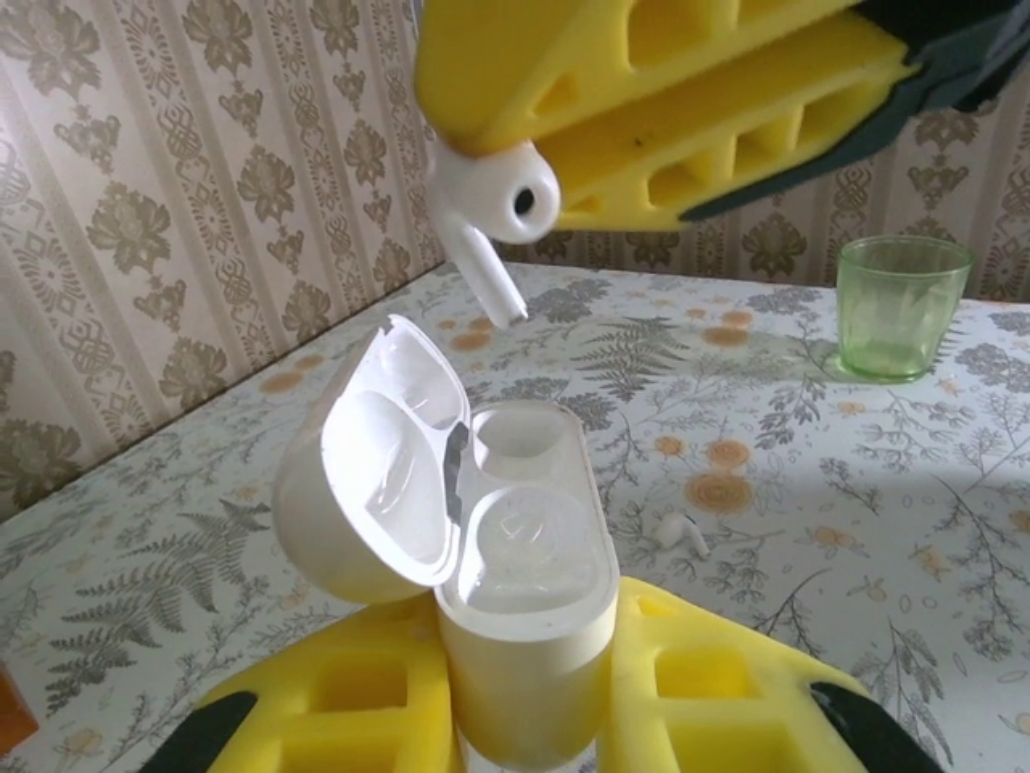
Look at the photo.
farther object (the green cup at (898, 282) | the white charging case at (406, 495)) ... the green cup
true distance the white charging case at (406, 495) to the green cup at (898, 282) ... 44.0 centimeters
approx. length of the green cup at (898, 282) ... 10.8 centimeters
